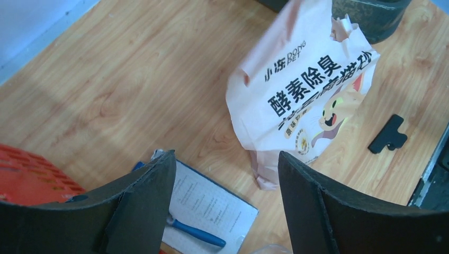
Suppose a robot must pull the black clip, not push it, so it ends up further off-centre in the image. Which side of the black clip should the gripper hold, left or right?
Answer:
right
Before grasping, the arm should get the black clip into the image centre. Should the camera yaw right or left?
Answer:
right
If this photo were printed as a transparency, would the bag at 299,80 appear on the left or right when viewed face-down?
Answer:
left
